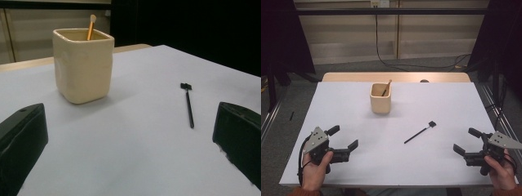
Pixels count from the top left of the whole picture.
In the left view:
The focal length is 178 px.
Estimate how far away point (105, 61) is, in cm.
28.7
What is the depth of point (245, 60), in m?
0.888
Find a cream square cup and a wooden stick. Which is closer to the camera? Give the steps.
Cream square cup: pixel (82, 65), depth ≈ 26.4 cm
Wooden stick: pixel (91, 25), depth ≈ 32.0 cm
Compare the depths: 26.4 < 32.0
Answer: cream square cup
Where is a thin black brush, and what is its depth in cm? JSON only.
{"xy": [187, 104], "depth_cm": 33.9}
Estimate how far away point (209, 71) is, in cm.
50.6
